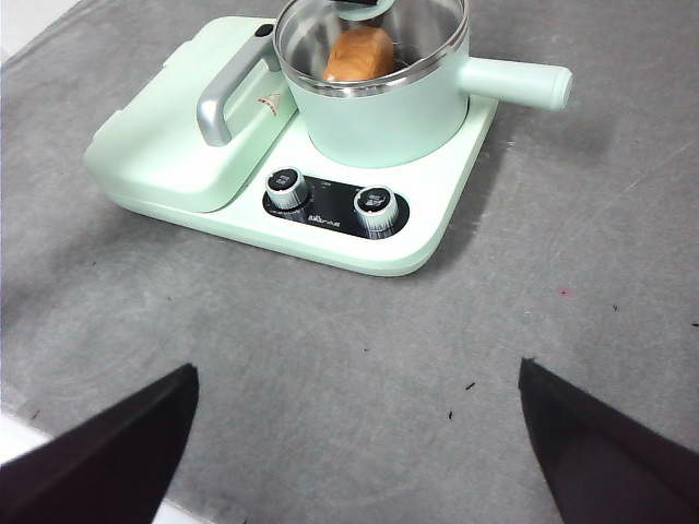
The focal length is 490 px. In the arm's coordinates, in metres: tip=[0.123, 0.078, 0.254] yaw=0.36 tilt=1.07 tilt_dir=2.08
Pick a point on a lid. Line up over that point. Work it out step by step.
Lid: pixel (149, 155)
Going straight down, the gripper lands: below the picture
Offset right in the picture ≈ -0.232 m
Offset up in the picture ≈ 0.302 m
Picture right, in the arm's axes = (cos(yaw), sin(yaw)) = (cos(0.36), sin(0.36)) = (0.936, 0.352)
Picture up, in the arm's axes = (-sin(yaw), cos(yaw)) = (-0.352, 0.936)
Move = offset right × picture right + offset up × picture up = -0.232 × (0.936, 0.352) + 0.302 × (-0.352, 0.936) = (-0.323, 0.201) m
Target = tip + move = (0.123, 0.078) + (-0.323, 0.201) = (-0.200, 0.279) m
Distance to move = √((-0.323)² + 0.201²) = 0.380 m
Lined up before moving (within 0.02 m)? 0.380 ≥ 0.02, so no
